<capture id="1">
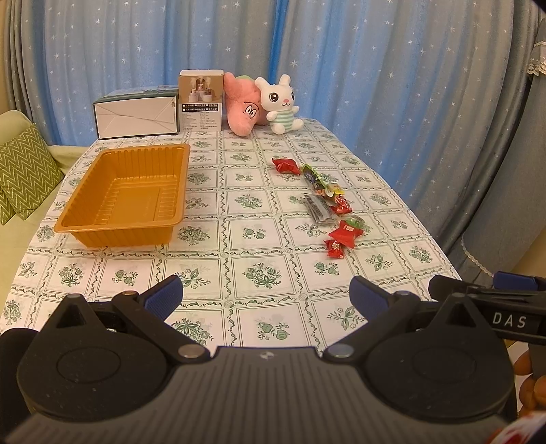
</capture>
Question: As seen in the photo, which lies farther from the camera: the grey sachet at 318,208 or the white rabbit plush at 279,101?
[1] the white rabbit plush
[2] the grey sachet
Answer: 1

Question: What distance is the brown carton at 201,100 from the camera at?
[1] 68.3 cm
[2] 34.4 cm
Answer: 1

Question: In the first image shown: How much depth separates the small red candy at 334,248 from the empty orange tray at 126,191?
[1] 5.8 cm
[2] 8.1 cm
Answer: 2

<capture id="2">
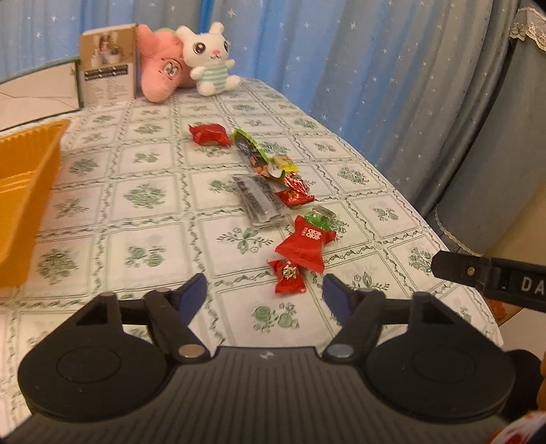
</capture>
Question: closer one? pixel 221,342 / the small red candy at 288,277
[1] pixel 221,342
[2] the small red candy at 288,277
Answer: 1

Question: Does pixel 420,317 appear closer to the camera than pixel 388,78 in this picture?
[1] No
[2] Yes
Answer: 2

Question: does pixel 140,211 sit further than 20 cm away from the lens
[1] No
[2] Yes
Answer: 2

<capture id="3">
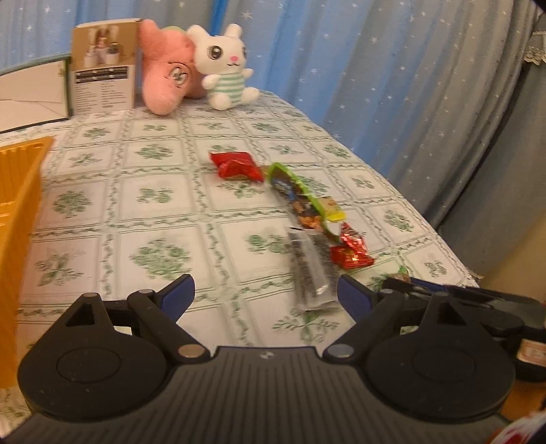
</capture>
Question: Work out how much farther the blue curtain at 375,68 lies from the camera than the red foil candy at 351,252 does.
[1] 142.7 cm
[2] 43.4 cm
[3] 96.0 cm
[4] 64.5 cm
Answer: 2

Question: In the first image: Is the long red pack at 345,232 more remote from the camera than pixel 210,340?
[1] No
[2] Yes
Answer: 2

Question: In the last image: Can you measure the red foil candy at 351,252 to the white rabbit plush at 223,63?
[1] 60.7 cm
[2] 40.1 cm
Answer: 2

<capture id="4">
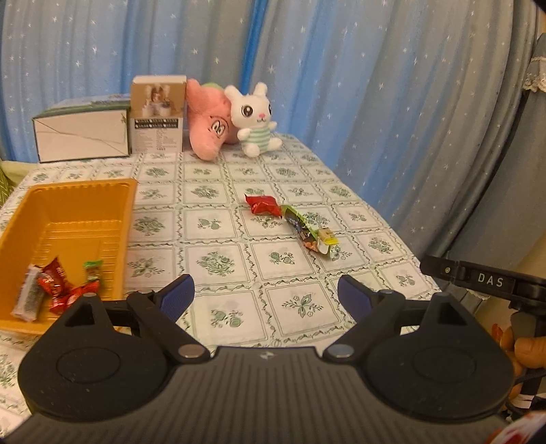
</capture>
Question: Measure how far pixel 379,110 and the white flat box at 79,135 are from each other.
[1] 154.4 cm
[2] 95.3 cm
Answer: 2

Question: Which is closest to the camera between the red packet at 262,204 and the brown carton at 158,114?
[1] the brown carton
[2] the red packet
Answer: 2

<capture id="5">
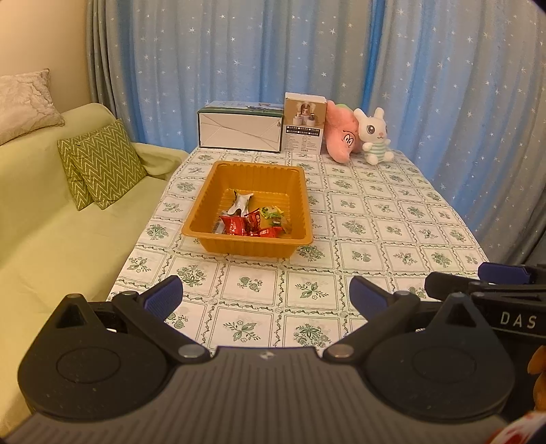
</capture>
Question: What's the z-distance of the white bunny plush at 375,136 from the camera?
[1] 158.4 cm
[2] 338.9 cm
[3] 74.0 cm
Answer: 3

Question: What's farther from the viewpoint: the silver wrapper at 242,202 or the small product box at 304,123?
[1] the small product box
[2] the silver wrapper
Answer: 1

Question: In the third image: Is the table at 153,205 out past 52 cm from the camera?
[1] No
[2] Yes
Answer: 1

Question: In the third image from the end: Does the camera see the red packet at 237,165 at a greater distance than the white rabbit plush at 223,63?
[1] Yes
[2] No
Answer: 2

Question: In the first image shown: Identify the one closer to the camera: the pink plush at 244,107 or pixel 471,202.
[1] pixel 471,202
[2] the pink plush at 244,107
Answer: 2

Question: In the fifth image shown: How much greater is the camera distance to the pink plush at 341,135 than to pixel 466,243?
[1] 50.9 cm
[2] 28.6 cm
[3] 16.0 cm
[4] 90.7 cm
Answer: 2

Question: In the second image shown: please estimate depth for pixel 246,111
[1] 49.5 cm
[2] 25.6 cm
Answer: 1

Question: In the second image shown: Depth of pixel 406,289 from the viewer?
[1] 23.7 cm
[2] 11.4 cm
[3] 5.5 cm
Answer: 1

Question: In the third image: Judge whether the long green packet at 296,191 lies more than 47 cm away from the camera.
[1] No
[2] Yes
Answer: 1

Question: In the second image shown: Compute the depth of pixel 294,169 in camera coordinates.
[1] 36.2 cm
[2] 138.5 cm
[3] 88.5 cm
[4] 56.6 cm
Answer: 1

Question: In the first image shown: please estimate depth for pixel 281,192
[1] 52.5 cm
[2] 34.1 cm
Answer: 1

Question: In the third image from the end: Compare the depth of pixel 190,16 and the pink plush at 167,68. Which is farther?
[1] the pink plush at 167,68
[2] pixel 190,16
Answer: 2

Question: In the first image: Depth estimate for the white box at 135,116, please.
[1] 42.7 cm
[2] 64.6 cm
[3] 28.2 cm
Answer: 2

